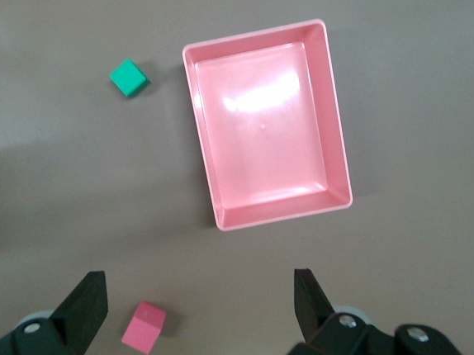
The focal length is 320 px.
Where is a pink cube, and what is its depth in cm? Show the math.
Location: (143, 330)
Endpoints: (131, 321), (158, 334)
Span in the image = √((158 − 131)² + (334 − 321)²) = 30 px
True span ≈ 6.2 cm
Depth = focal length × true span / span in the image = 320 × 6.2 / 30 = 66.1 cm
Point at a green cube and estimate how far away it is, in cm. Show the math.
Location: (130, 80)
Endpoints: (118, 67), (140, 91)
Span in the image = √((140 − 118)² + (91 − 67)²) = 33 px
True span ≈ 5.7 cm
Depth = focal length × true span / span in the image = 320 × 5.7 / 33 = 55.3 cm
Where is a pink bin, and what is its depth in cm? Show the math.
Location: (263, 86)
Endpoints: (252, 32), (288, 217)
Span in the image = √((288 − 252)² + (217 − 32)²) = 188 px
True span ≈ 33.3 cm
Depth = focal length × true span / span in the image = 320 × 33.3 / 188 = 56.7 cm
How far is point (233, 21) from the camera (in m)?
0.614
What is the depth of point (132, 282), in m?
0.678
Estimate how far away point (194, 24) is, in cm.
61.5
